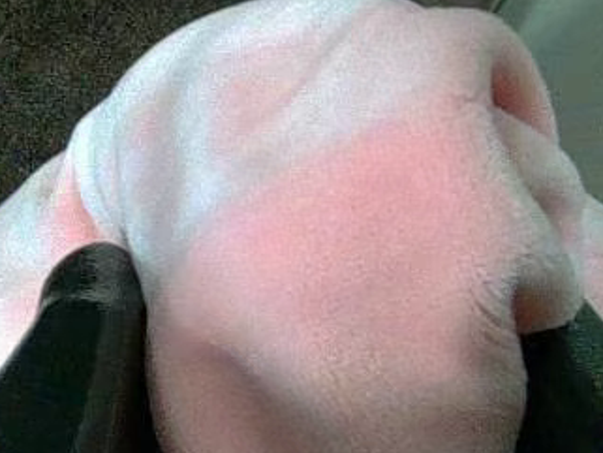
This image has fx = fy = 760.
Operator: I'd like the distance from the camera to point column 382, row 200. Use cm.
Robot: 6.6cm
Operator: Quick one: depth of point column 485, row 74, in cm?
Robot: 7.5cm
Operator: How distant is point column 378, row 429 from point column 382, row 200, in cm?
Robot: 1.9cm
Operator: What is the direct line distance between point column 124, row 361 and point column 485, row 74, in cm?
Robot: 4.4cm
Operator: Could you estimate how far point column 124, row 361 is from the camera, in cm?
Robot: 6.8cm
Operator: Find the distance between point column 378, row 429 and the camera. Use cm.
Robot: 6.3cm
